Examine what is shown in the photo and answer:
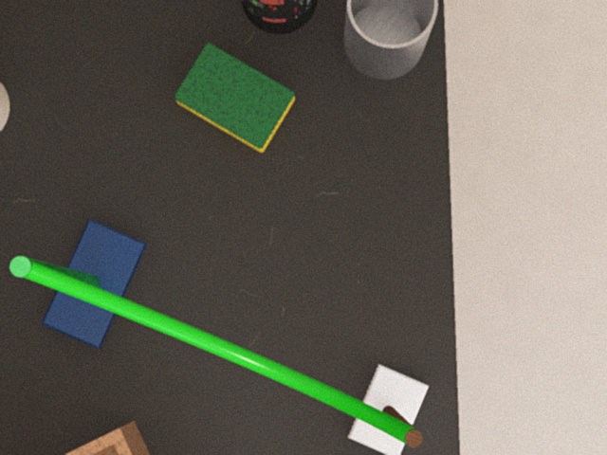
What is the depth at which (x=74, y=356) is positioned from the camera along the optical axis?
1007mm

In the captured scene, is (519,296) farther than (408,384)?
Yes

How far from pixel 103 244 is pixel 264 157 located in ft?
0.574

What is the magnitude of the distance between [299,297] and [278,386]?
87 mm

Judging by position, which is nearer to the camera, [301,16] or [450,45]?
[301,16]

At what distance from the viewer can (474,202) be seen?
1942mm

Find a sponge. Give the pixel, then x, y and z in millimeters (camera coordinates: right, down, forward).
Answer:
[234,97], at (-66, -125, 1005)

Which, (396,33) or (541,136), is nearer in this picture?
(396,33)

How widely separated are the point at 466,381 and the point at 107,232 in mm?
1062

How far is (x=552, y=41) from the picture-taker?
1.971m

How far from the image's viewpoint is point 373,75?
102.1 centimetres

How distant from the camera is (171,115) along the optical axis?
1.030 metres

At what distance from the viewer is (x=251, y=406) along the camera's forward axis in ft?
3.283

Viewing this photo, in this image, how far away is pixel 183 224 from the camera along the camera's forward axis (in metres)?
1.019

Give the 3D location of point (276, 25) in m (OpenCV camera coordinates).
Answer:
(-0.026, -0.194, 1.006)

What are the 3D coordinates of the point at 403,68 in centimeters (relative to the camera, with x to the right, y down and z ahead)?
(9.5, -15.1, 100.3)

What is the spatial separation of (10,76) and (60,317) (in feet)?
0.800

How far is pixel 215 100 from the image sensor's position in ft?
3.297
